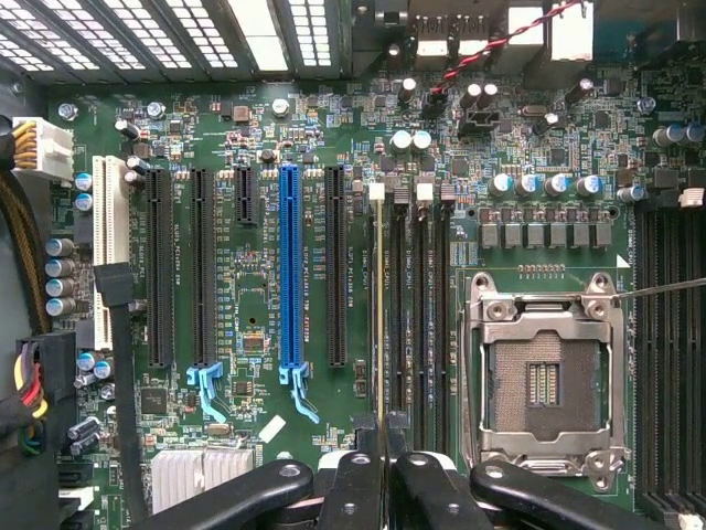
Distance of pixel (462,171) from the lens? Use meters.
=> Pixel (462,171) sits about 0.201 meters away.
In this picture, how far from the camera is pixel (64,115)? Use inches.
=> Close to 7.9 inches.
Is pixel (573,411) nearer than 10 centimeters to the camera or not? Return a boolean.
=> false
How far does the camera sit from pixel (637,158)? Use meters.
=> Somewhere near 0.202 meters.
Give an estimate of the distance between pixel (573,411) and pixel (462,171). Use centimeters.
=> Around 12.2 centimeters.
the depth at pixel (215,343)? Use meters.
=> 0.203 meters, roughly.
